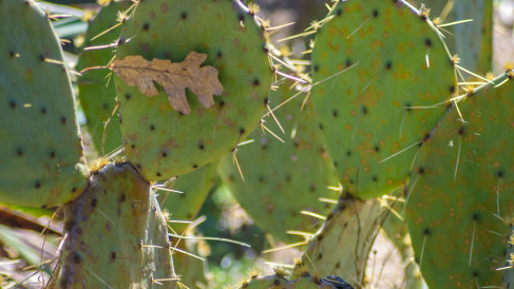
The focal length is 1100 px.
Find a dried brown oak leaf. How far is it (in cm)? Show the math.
Location: (172, 78)
Opposite edges: (111, 66), (222, 88)
Size in the image = sqrt((222 - 111)^2 + (88 - 66)^2) = 113 px
Actual size: about 8.5 cm
Depth = focal length * actual size / size in the image = 1100 * 8.5 / 113 = 82.7 cm
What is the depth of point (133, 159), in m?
0.829
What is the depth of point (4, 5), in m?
0.775
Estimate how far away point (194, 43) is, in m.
0.839
